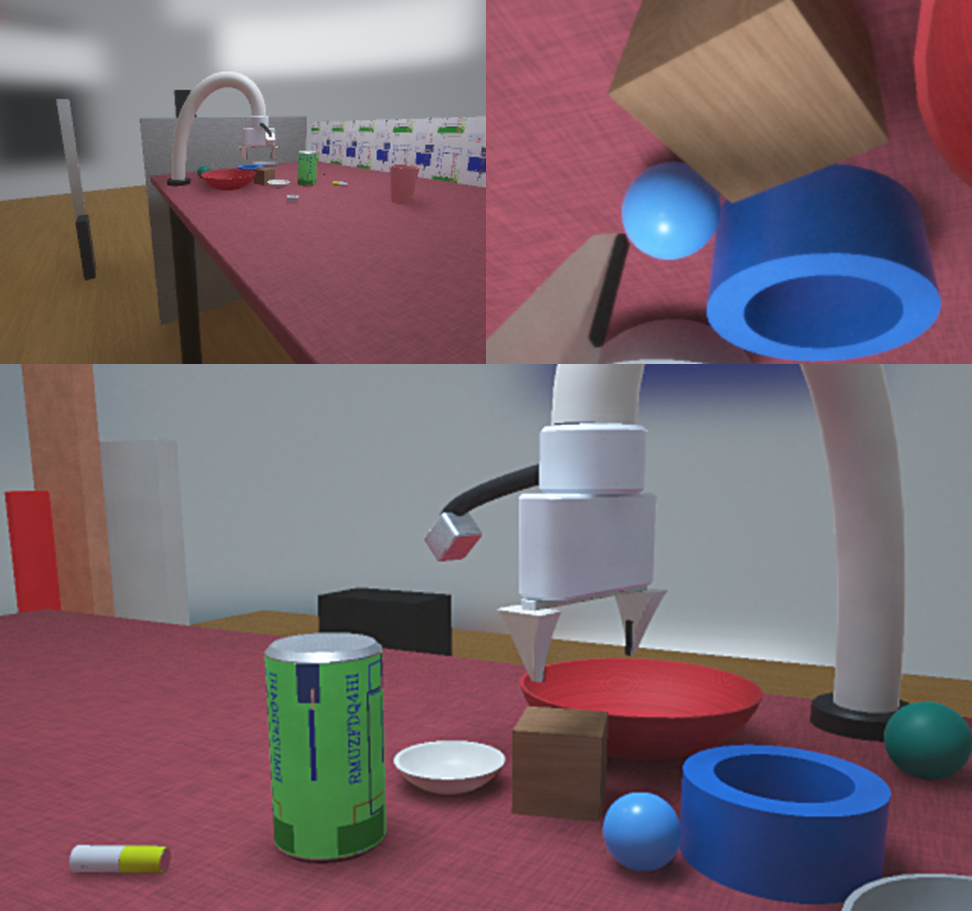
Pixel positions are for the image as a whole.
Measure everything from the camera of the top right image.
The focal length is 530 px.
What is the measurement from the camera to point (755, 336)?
0.917 feet

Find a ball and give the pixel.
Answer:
[670,211]

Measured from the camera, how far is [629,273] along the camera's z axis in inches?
13.18

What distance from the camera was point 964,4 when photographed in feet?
0.490

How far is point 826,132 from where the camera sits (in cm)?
14.9

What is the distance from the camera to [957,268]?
310 mm

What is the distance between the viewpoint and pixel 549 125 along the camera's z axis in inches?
9.39

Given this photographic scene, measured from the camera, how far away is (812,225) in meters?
0.224

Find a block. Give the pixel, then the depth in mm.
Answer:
[753,61], 131 mm

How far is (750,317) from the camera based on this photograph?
0.901ft
